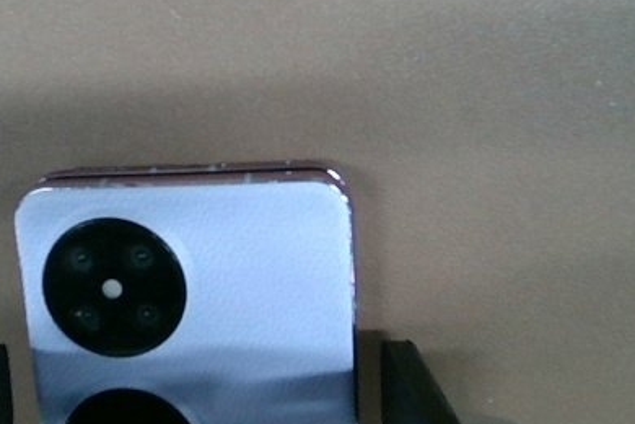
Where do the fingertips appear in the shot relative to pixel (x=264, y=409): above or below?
above
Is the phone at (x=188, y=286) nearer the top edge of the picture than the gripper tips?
yes
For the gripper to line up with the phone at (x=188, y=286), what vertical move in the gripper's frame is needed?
0.032m up
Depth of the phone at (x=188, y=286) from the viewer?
0.126m
